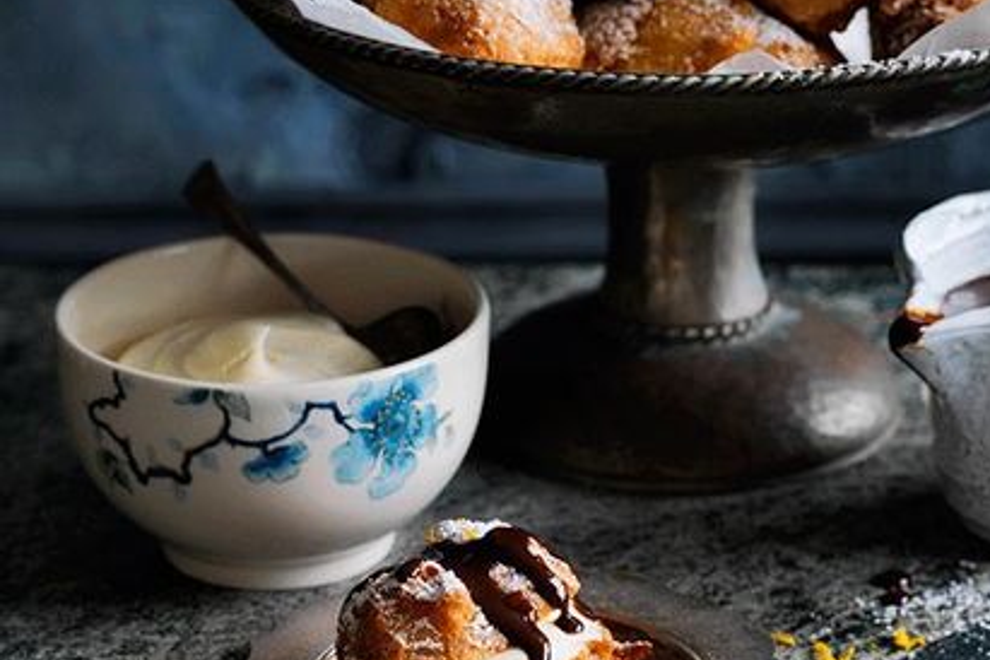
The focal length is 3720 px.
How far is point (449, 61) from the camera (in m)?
0.97
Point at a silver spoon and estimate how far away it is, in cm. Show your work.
Location: (372, 336)
Endpoints: (184, 186), (425, 352)
Size in pixels = √((425 − 184)² + (352 − 186)²) = 293 px
True size ≈ 8.2 cm
Distance from the camera = focal length × true size ÷ size in pixels = 3720 × 8.2 ÷ 293 = 104.1 cm
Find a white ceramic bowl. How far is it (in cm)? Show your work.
Location: (268, 437)
Endpoints: (66, 403), (475, 417)
Size in pixels = √((475 − 66)² + (417 − 403)²) = 409 px
True size ≈ 10.9 cm
Distance from the camera = focal length × true size ÷ size in pixels = 3720 × 10.9 ÷ 409 = 99.1 cm
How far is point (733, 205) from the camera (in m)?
1.09
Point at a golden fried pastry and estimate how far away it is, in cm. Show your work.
Location: (478, 651)
Endpoints: (338, 653), (649, 649)
Size in pixels = √((649 − 338)² + (653 − 649)²) = 311 px
True size ≈ 7.5 cm
Distance from the camera = focal length × true size ÷ size in pixels = 3720 × 7.5 ÷ 311 = 89.7 cm
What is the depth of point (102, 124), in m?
1.46
